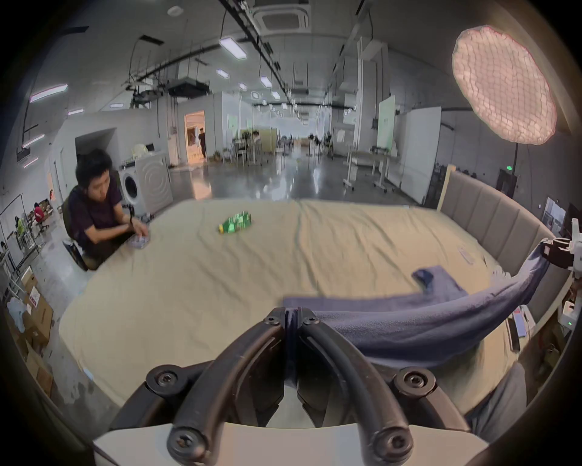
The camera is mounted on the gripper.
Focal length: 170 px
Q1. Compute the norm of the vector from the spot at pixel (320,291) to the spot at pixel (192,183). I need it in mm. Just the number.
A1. 4291

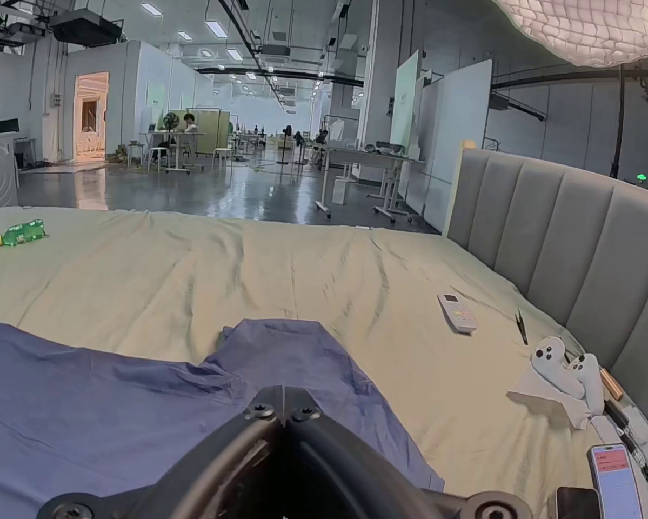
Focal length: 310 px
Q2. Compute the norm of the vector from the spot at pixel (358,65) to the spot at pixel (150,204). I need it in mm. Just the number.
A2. 6193

